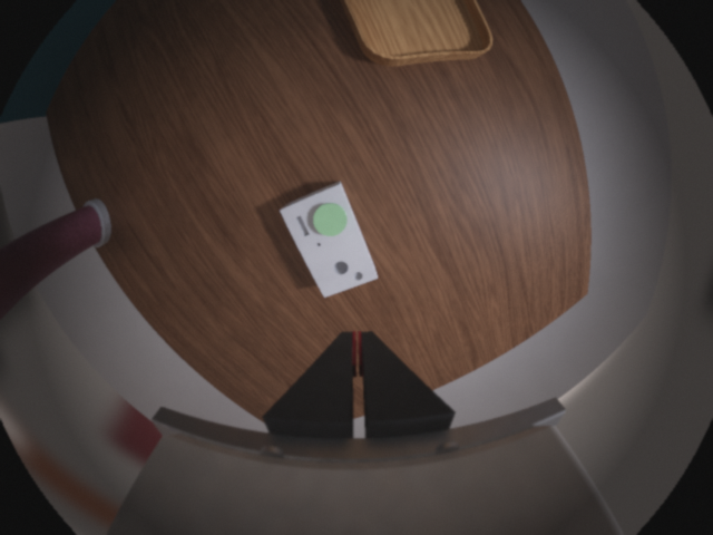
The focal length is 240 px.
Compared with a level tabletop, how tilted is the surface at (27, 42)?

90 degrees

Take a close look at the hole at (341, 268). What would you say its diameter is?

1.8 centimetres

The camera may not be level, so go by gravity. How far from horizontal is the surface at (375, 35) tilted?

0 degrees

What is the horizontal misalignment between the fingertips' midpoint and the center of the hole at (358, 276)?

7.2 centimetres

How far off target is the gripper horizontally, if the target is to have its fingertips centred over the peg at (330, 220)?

1.8 centimetres

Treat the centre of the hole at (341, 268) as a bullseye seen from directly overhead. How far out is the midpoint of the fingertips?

6.0 centimetres

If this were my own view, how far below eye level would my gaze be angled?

64 degrees

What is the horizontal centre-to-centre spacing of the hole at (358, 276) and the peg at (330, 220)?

7.9 centimetres

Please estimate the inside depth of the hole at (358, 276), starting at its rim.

0.7 centimetres

